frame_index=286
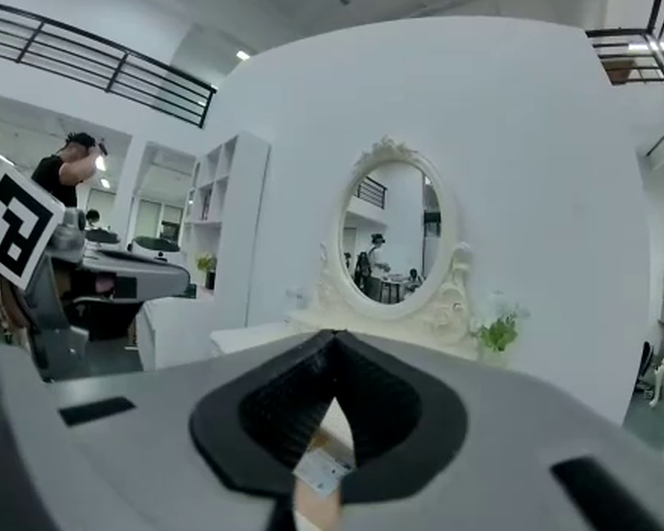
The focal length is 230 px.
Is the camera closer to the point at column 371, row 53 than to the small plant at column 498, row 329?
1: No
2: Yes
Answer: 1
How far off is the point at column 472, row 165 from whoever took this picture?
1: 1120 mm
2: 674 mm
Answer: 2
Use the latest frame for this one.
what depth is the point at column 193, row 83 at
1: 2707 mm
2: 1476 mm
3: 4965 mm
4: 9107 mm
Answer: 1
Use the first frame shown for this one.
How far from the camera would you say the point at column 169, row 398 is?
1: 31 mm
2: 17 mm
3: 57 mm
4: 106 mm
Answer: 3
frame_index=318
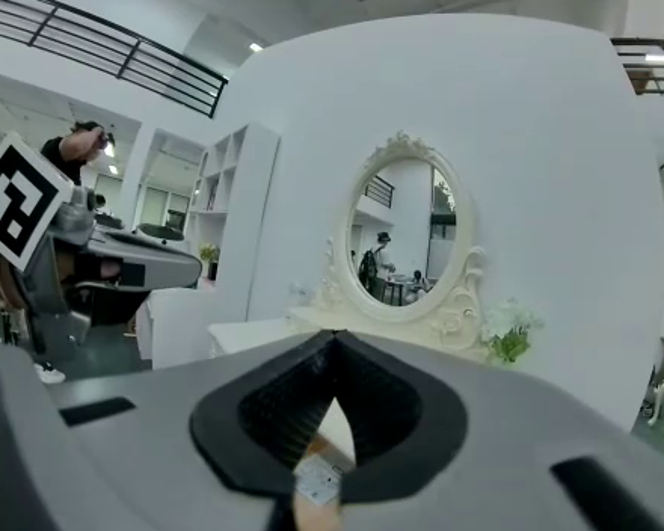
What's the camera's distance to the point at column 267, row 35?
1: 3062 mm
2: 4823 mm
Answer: 1
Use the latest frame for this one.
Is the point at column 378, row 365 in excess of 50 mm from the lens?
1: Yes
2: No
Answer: 1
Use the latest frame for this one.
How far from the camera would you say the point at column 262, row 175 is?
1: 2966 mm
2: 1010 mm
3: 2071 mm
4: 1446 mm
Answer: 4
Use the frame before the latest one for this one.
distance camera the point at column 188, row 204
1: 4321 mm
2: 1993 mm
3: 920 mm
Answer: 2
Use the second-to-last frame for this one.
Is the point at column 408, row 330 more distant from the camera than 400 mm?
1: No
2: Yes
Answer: 2
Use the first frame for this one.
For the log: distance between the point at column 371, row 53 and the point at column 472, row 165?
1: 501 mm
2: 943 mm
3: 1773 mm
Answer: 2
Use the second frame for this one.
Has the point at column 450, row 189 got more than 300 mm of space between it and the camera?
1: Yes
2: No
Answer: 1
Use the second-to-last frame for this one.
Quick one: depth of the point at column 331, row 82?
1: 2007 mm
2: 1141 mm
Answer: 2
